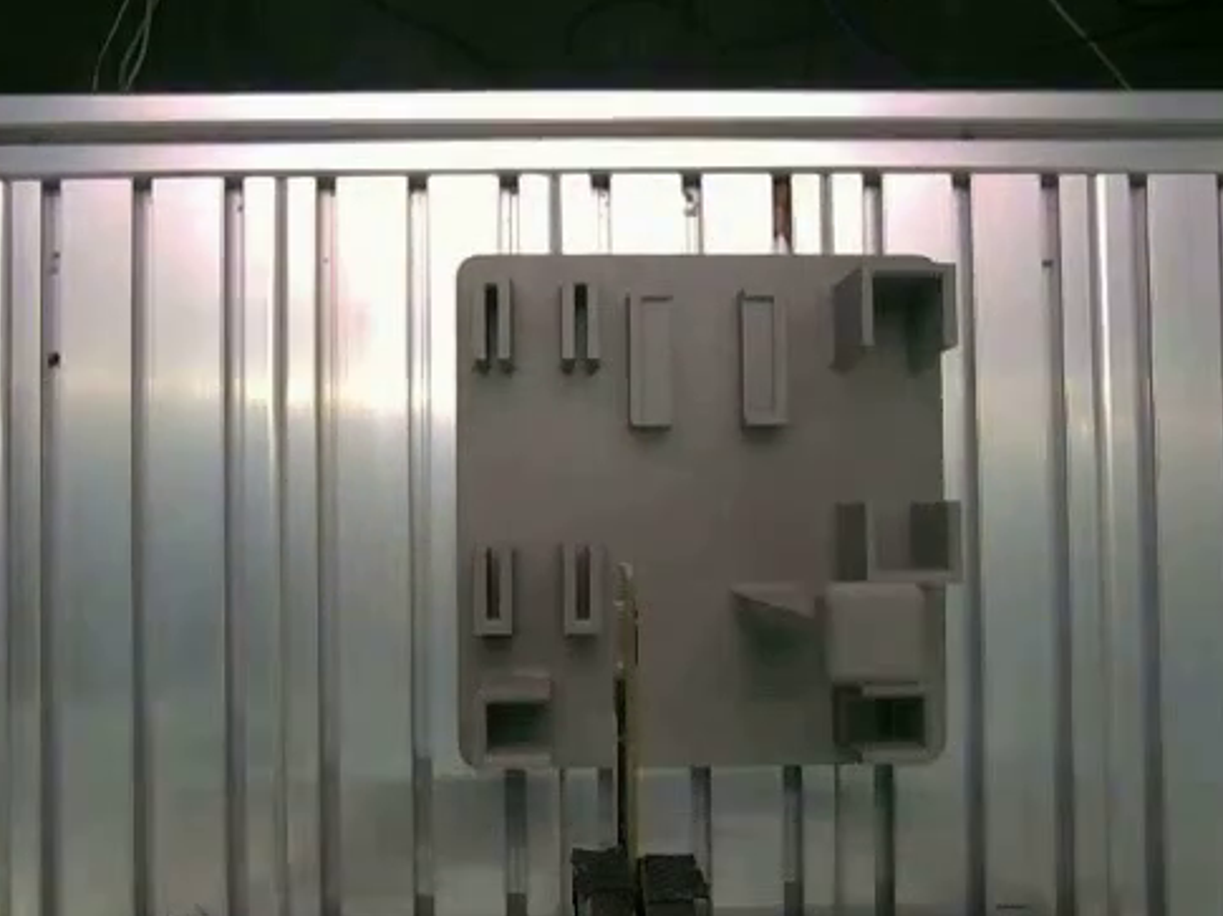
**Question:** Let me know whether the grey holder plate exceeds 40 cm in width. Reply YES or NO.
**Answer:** NO

